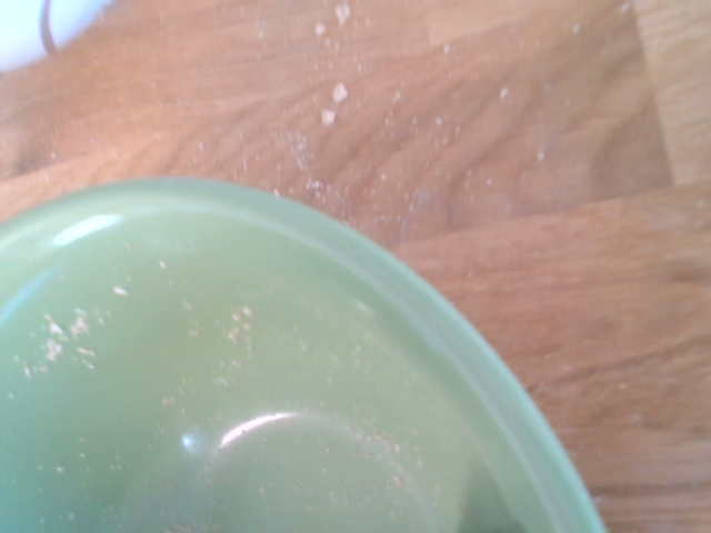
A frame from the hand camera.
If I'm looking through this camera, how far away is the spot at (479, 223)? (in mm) The spot at (479, 223) sits about 168mm away.
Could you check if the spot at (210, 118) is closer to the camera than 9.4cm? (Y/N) N.
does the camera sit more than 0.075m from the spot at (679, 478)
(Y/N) Y.
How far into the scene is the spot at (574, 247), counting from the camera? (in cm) 16cm or so.
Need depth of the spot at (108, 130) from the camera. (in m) Approximately 0.22m.
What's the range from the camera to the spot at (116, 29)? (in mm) It's roughly 227mm from the lens.
